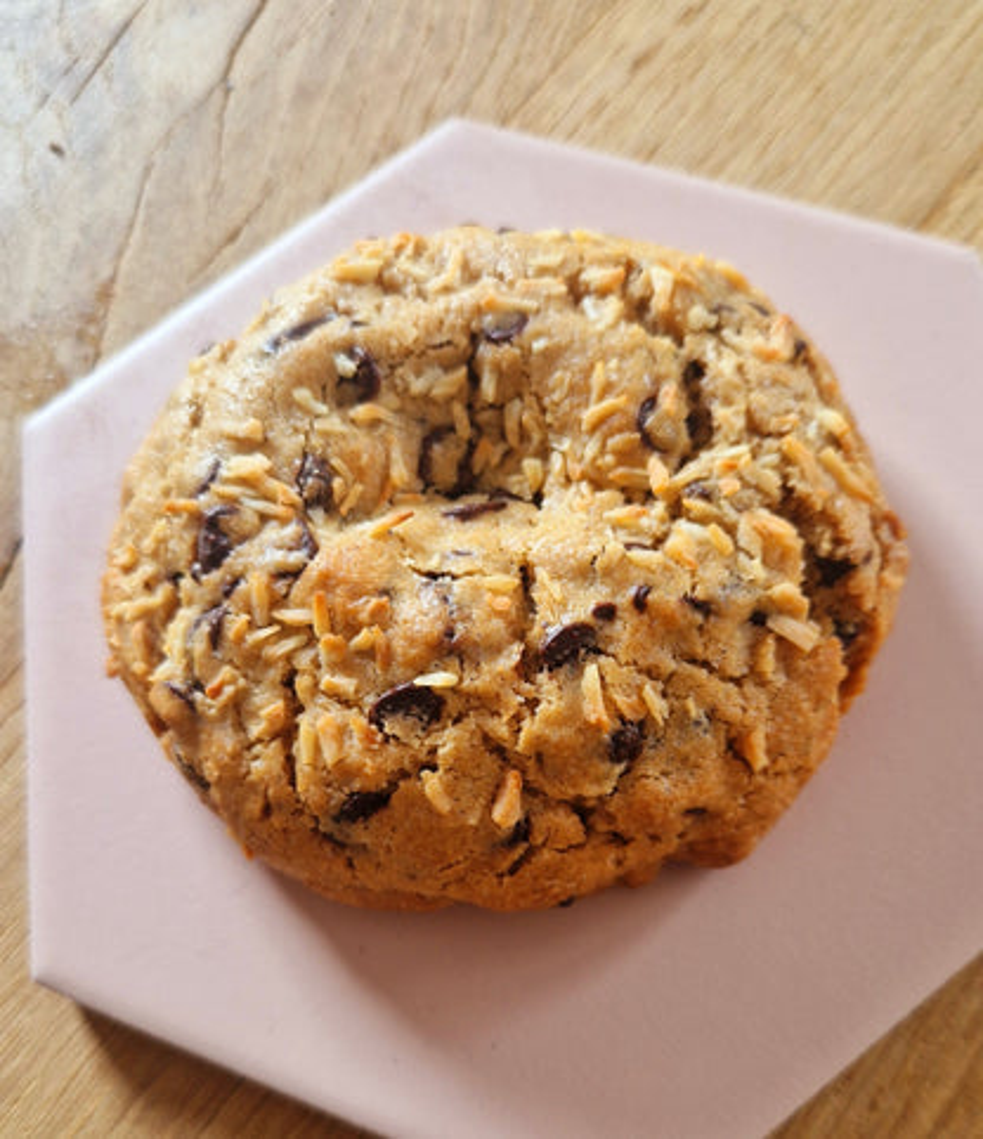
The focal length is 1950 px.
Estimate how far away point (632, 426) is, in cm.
24.5
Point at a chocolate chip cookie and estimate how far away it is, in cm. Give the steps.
Pixel: (502, 568)
Endpoints: (112, 632), (884, 511)
Size in the image = sqrt((884 - 112)**2 + (632 - 511)**2) = 781 px
True size ~ 9.8 cm
Depth = focal length * true size / size in the image = 1950 * 9.8 / 781 = 24.5 cm
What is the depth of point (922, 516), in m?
0.278
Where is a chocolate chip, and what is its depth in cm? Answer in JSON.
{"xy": [407, 705], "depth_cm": 23.5}
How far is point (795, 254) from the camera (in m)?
0.292
